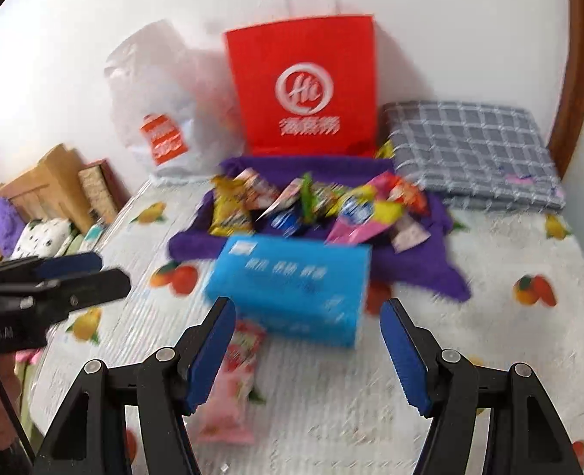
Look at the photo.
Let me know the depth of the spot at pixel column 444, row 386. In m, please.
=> roughly 0.062 m
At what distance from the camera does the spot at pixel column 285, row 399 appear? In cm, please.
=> roughly 21.9 cm
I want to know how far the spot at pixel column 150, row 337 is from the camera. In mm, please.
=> roughly 280 mm
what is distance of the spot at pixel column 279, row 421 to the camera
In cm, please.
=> roughly 20.3 cm
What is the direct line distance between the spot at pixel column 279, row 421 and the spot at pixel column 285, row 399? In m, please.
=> roughly 0.023 m
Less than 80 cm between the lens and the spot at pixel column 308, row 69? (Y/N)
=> Y
